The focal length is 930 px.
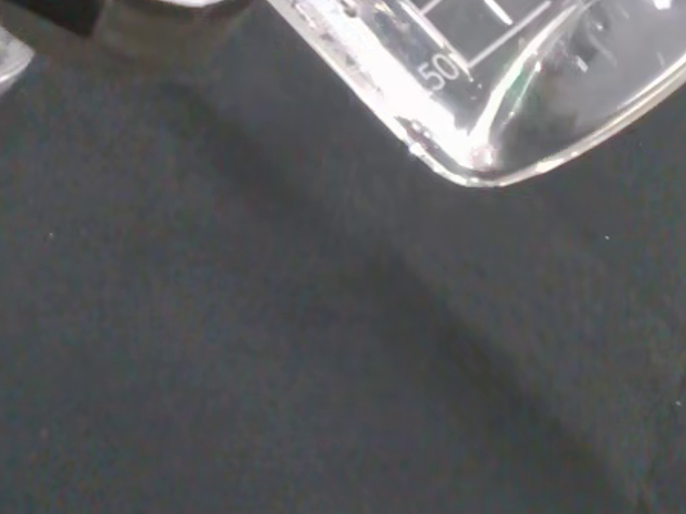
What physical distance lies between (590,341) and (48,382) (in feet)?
0.59

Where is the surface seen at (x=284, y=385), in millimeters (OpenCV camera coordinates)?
(-16, 35, 253)

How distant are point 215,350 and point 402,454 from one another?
63mm

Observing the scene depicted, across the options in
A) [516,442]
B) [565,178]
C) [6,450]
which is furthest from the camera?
[565,178]

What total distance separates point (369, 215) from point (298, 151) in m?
0.03

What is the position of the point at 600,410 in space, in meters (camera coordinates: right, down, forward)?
(0.084, 0.050, 0.312)

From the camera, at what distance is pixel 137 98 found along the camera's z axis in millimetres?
253

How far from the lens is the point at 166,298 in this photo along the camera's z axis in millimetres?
242

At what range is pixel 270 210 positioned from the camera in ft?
0.87

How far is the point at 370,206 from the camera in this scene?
0.29 m

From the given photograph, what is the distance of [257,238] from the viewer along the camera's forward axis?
261 mm

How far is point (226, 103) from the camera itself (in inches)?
10.54

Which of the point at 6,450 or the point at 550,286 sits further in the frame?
the point at 550,286

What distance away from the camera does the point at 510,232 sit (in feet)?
1.03

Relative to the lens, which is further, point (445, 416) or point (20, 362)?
point (445, 416)

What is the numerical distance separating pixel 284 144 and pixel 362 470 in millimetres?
95

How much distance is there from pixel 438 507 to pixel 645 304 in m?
0.12

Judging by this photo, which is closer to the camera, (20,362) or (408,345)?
(20,362)

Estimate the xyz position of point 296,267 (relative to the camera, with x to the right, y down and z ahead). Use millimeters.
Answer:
(-13, 3, 265)

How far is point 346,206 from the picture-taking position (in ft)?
0.92

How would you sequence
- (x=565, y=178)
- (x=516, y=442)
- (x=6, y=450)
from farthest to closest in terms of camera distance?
(x=565, y=178)
(x=516, y=442)
(x=6, y=450)

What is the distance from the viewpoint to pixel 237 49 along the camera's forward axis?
10.82 inches

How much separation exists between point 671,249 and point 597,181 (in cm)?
4.0
